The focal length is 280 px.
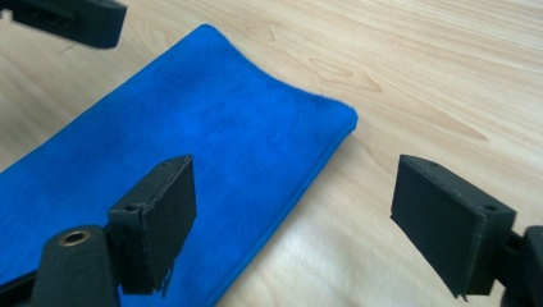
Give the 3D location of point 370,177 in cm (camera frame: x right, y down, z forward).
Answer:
(6.0, 1.4, 16.6)

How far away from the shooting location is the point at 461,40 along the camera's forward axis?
224 mm

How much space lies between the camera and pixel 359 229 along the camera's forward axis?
0.150 meters

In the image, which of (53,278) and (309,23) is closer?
(53,278)

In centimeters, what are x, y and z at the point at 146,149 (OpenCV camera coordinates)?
(-8.0, -0.3, 17.8)

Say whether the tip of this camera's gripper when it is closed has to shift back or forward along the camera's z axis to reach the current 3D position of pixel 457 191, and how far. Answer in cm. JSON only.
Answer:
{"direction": "back", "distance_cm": 4.2}

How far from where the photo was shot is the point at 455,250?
7.0 cm

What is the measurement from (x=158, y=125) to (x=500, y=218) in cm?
18.1

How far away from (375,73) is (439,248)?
16.4 centimetres

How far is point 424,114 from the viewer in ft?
0.614

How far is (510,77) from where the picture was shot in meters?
0.200

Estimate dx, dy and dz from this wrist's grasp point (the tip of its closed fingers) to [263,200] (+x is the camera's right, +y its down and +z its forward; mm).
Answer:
(-13, 20, 47)

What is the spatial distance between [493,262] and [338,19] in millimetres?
233

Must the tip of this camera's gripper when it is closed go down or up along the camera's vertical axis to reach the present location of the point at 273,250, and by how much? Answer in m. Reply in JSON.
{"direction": "down", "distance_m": 0.045}

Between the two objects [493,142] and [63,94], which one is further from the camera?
[63,94]

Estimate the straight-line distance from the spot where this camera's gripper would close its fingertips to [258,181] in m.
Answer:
0.057

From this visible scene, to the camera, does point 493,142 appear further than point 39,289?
Yes

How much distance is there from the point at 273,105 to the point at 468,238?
14.3 cm

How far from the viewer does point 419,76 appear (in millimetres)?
206

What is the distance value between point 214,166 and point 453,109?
0.540 ft

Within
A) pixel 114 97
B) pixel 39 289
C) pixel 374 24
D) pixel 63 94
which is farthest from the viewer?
pixel 374 24

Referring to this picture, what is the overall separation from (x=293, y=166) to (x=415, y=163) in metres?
0.088

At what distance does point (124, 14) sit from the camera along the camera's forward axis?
134mm

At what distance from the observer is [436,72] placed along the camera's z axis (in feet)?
0.678

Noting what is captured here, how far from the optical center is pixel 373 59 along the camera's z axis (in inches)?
8.58

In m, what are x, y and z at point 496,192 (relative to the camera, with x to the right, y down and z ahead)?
(0.127, 0.022, 0.156)

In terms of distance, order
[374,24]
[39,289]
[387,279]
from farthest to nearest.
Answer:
[374,24]
[387,279]
[39,289]
